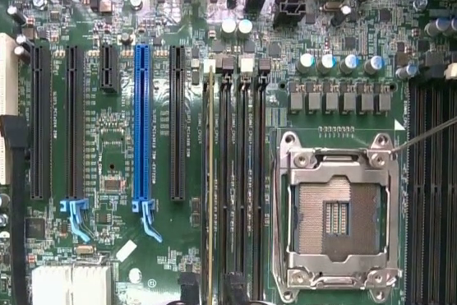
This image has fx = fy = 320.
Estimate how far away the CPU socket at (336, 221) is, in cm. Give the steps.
Physical span ~ 8.3 cm
Endpoints: (336, 149), (336, 288)
Apparent span = 288 - 149 = 139 px
Depth = focal length * physical span / apparent span = 320 * 8.3 / 139 = 19.1 cm
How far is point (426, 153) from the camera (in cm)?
19.3
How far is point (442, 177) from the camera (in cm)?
19.4
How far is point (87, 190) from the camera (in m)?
0.20
